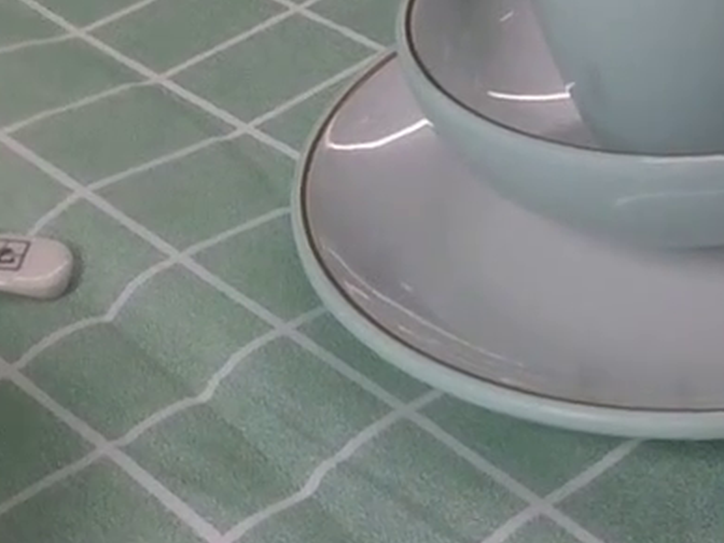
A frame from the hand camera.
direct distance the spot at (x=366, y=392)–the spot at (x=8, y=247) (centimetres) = 10.0
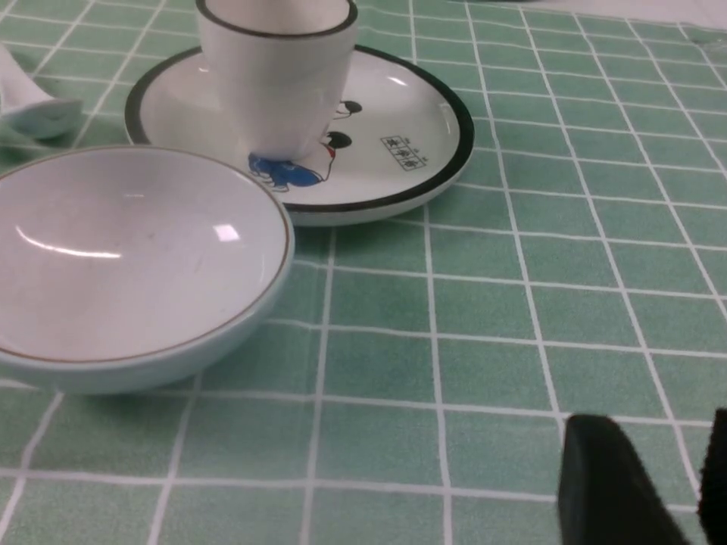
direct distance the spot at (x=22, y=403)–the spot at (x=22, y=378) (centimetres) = 4.1
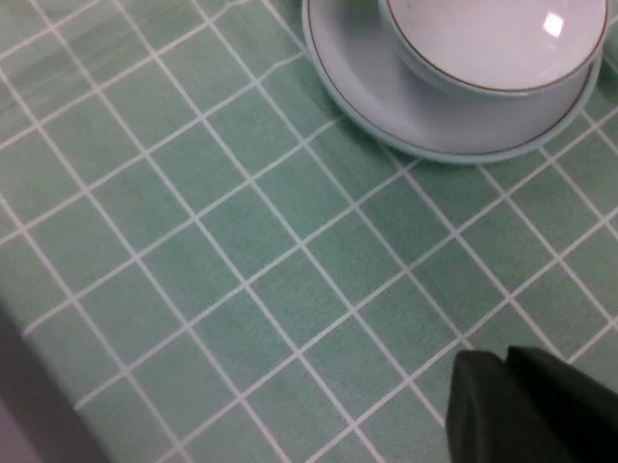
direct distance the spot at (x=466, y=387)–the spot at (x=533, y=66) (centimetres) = 27.2
